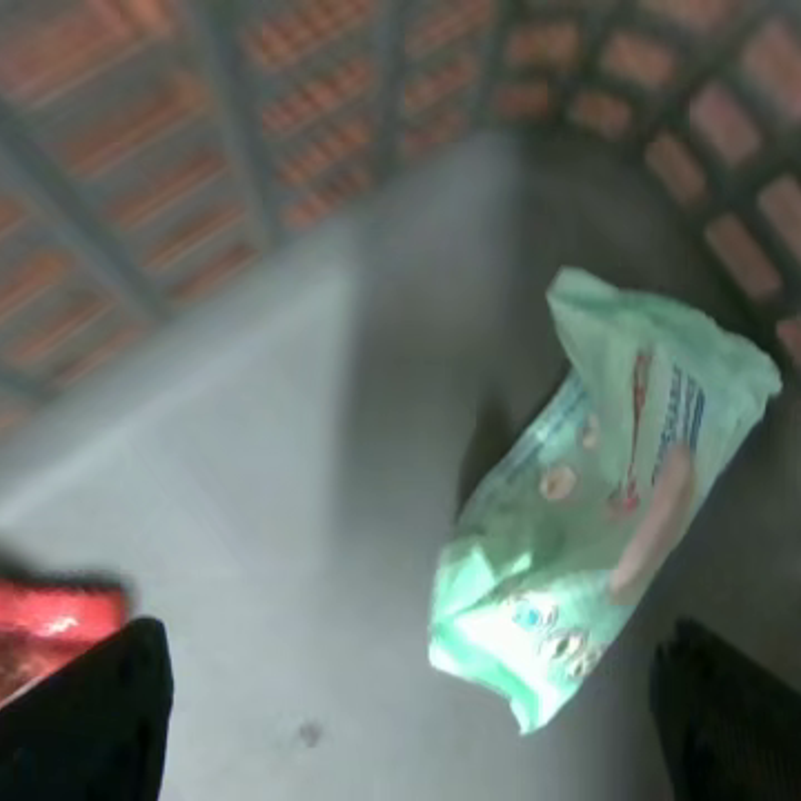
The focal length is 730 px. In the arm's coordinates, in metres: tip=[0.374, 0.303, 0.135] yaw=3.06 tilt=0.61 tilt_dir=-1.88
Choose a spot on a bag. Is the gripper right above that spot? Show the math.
Bag: at (579, 508)
Going straight down, the gripper lands at: (348, 574)
Error right in the picture ≈ 0.057 m
Error up in the picture ≈ 0.019 m
Picture right, in the arm's axes = (cos(yaw), sin(yaw)) = (cos(3.06), sin(3.06)) = (-0.997, 0.082)
Picture up, in the arm's axes = (-sin(yaw), cos(yaw)) = (-0.082, -0.997)
Move = error right × picture right + error up × picture up = 0.057 × (-0.997, 0.082) + 0.019 × (-0.082, -0.997) = (-0.058, -0.014) m
Goal = tip + move = (0.374, 0.303) + (-0.058, -0.014) = (0.316, 0.289) m
Length of the move = √((-0.058)² + (-0.014)²) = 0.060 m
Lined up (within 0.02 m)? 0.060 ≥ 0.02, so no
